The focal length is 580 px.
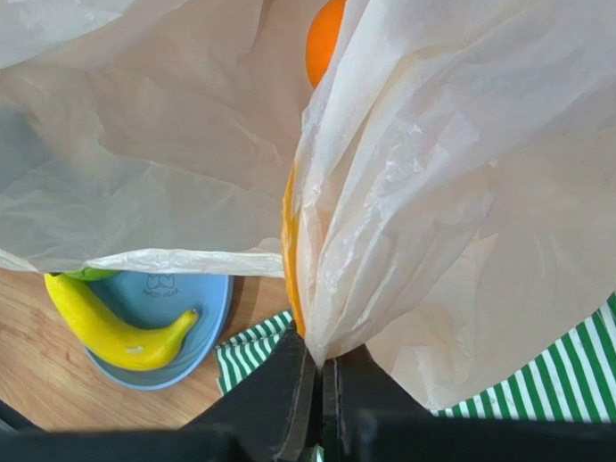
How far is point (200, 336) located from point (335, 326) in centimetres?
37.0

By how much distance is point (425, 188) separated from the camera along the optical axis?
4.24 inches

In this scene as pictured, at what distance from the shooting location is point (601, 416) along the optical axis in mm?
305

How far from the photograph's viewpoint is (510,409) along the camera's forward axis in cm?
33.1

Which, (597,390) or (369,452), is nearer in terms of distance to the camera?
(369,452)

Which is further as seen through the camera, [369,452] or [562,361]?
[562,361]

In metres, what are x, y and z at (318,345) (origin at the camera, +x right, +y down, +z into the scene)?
(0.002, 0.021, 0.106)

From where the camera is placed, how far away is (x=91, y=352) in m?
0.510

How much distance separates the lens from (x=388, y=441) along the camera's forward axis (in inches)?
1.31

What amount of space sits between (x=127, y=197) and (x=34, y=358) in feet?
1.342

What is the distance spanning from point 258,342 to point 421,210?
329mm

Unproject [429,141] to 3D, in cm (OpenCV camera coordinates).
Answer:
(2.3, -1.7, 10.9)

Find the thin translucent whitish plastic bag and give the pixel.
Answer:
(507, 140)

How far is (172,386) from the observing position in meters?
0.489

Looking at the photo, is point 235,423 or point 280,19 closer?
point 235,423

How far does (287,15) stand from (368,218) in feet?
0.980

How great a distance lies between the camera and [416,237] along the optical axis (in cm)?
10.8

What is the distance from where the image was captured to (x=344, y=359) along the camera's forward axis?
0.108 m
